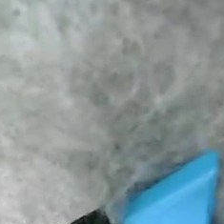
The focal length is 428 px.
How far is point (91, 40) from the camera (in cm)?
8.6
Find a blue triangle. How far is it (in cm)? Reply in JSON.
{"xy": [173, 212], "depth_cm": 10.6}
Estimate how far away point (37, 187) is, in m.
0.11
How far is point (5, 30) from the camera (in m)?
0.09
